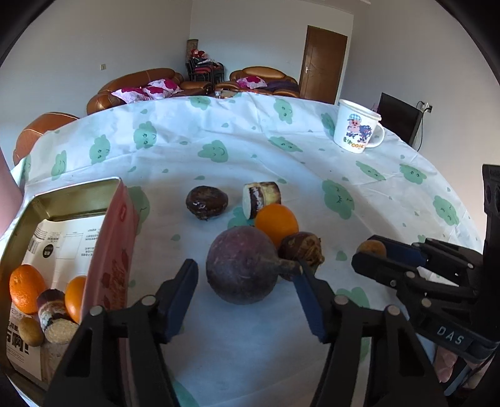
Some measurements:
Determine whether the dark brown fruit located at (205, 202) is narrower than 6.7 cm.
A: Yes B: No
-> A
I'd like the distance from the camera to the white mug located at (356, 122).
A: 11.7 cm B: 29.5 cm C: 18.6 cm
-> B
distance from camera to the dark brown fruit located at (205, 202)?
A: 16.6 cm B: 30.2 cm C: 54.7 cm D: 9.2 cm
-> A
